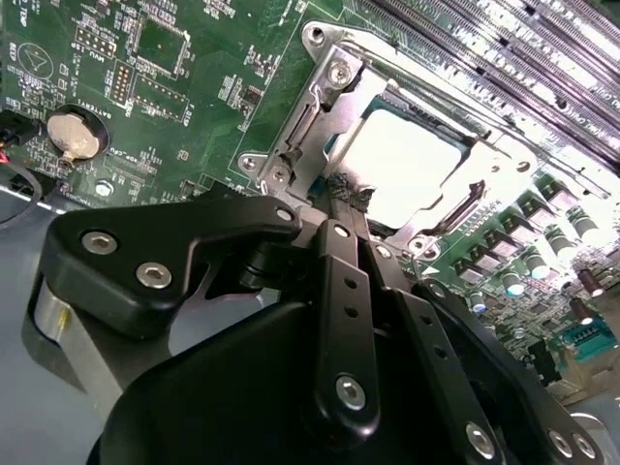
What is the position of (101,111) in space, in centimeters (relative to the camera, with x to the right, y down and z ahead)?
(-8.1, -4.6, 14.9)

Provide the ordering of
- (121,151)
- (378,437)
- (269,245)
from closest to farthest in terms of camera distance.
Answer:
(378,437) < (269,245) < (121,151)

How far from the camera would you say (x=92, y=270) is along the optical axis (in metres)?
0.066

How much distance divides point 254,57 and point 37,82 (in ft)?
0.278

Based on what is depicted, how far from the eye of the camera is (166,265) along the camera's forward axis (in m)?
0.075

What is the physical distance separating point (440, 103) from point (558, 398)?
184mm

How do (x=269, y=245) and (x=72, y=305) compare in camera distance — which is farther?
(x=269, y=245)

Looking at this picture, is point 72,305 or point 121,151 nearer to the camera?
point 72,305

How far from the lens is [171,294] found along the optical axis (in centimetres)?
7.0

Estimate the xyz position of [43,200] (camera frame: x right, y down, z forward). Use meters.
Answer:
(-0.118, -0.014, 0.169)

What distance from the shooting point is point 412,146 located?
0.140 m

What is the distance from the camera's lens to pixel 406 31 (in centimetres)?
12.1

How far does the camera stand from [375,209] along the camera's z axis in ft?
0.526

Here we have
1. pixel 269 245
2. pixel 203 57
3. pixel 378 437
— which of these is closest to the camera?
pixel 378 437

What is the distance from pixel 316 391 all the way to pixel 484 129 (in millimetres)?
119

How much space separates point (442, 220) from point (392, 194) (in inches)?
1.07

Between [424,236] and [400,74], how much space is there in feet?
0.238

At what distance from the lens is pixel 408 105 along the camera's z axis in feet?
0.440

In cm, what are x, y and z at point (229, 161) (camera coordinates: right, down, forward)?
(-3.3, -2.9, 15.9)

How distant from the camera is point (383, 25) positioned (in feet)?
0.398

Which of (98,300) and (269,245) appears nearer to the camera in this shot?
(98,300)

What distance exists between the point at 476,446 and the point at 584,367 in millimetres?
194

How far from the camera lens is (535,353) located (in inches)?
8.71
